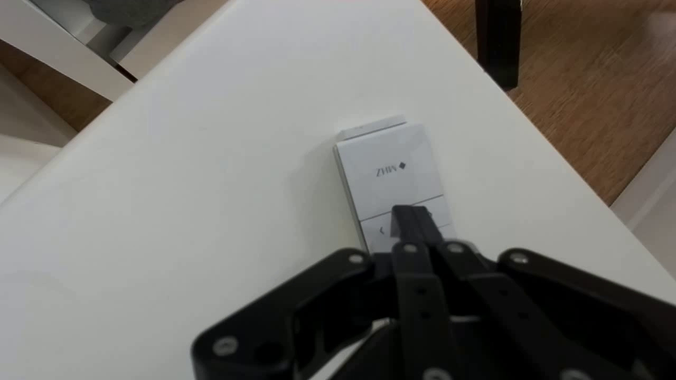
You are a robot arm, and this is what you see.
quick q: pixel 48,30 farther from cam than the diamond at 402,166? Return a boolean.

True

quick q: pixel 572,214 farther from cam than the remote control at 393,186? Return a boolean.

True

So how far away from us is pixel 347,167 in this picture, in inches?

Roughly 6.8 inches.

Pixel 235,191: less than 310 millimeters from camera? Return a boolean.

True

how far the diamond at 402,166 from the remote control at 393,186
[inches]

Roughly 0.4 inches.

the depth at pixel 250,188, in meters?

Roughly 0.180 meters.

